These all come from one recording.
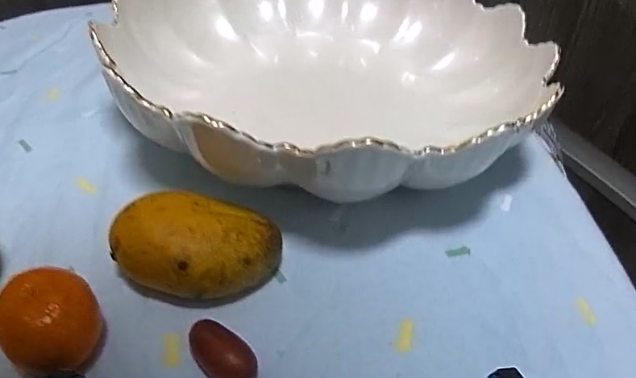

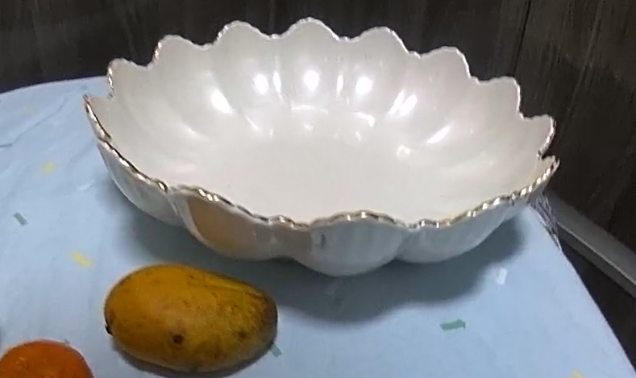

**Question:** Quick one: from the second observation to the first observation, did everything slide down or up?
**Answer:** up

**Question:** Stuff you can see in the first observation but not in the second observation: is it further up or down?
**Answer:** down

